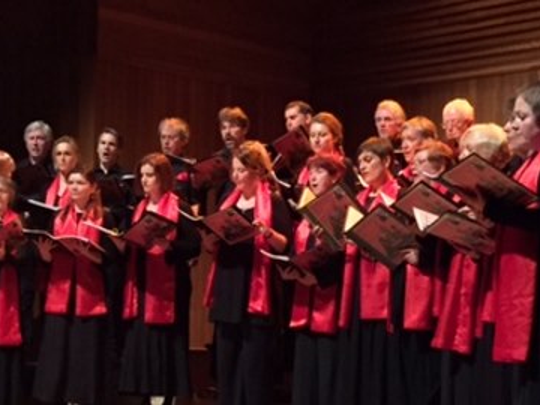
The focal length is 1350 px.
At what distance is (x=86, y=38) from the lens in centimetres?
841

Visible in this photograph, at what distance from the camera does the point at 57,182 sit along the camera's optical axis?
655cm

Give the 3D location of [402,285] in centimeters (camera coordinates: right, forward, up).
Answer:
(50, 511, -31)

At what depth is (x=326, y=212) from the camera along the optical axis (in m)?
5.07

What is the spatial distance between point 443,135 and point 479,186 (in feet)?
15.1

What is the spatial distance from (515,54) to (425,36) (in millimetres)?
782

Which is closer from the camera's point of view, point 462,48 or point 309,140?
point 309,140

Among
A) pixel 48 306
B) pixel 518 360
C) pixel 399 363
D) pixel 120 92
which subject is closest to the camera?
pixel 518 360

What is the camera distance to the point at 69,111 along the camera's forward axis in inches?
334

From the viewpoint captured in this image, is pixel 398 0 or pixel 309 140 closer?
pixel 309 140

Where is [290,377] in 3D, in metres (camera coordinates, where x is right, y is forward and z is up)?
(0.10, 7.02, -0.91)

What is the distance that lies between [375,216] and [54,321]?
200cm

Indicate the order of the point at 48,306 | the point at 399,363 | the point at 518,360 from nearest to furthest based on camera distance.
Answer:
the point at 518,360, the point at 399,363, the point at 48,306

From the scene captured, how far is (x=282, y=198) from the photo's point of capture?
19.3 feet

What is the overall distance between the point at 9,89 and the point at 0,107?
136 mm

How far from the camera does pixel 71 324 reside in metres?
6.11

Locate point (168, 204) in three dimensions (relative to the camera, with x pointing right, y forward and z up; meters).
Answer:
(-0.46, 6.10, -0.01)

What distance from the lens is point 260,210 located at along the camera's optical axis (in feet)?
18.8

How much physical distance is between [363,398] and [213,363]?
1537mm

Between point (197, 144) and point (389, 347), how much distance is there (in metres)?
4.01

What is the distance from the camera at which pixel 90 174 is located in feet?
20.4

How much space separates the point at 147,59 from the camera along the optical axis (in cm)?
870

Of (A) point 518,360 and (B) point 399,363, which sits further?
(B) point 399,363
